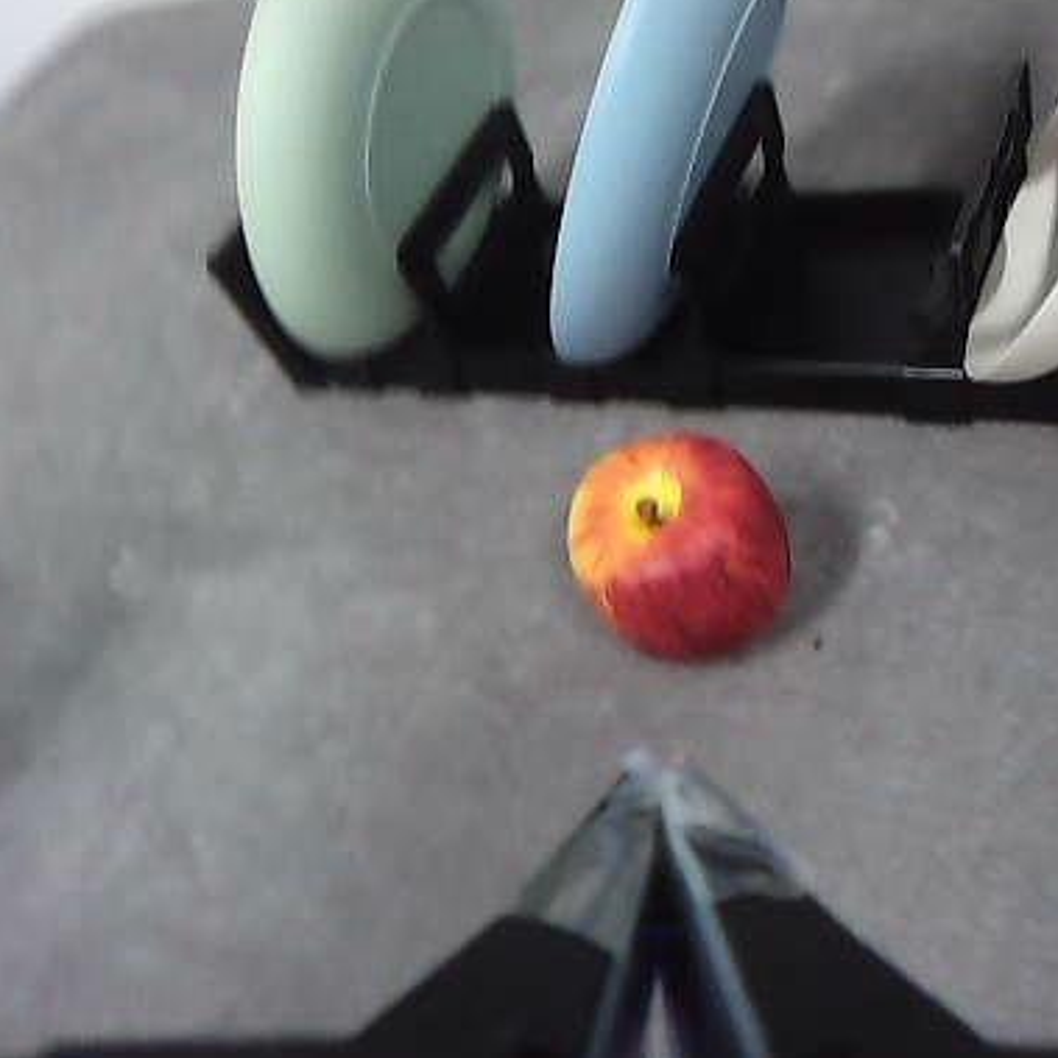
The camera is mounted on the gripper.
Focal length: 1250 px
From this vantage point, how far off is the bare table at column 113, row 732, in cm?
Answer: 49 centimetres
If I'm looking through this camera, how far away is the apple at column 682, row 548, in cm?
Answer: 39 centimetres
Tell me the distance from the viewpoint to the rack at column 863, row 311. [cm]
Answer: 50 centimetres
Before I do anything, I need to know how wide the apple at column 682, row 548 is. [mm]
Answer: 67 millimetres
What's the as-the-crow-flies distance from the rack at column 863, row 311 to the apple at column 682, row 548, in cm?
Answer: 17 centimetres
